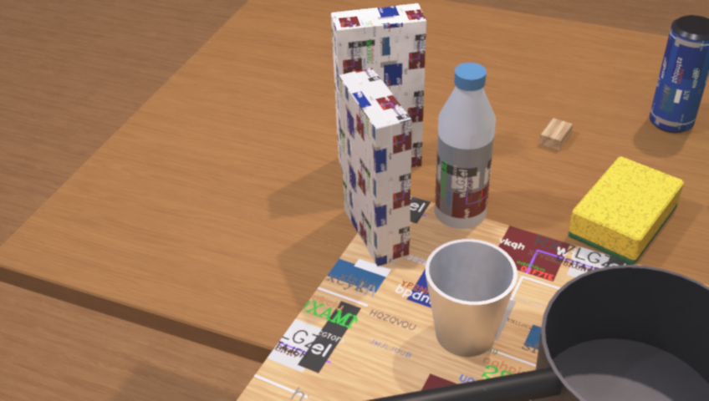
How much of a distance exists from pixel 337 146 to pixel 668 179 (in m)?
0.376

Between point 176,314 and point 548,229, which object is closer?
point 176,314

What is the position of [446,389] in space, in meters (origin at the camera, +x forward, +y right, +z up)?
(0.619, 0.067, -0.137)

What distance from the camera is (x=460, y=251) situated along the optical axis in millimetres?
779

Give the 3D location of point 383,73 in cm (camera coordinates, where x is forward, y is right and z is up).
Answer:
(90.0, 3.0, 13.5)

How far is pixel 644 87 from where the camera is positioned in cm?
110.4

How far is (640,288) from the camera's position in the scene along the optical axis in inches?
29.27

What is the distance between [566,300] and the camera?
728 mm

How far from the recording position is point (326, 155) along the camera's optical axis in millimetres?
1013

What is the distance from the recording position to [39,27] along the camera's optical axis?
306.6 cm

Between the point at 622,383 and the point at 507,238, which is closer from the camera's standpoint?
the point at 622,383

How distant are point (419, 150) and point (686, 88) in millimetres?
316

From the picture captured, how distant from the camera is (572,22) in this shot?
4.045 feet

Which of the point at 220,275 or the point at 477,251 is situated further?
the point at 220,275

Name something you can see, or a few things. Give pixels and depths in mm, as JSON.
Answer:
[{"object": "sponge", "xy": [625, 210], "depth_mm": 871}, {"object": "bottle", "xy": [465, 150], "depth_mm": 841}]

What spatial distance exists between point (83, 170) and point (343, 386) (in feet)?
1.450

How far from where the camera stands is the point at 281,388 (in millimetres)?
760

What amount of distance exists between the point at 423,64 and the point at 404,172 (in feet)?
0.513
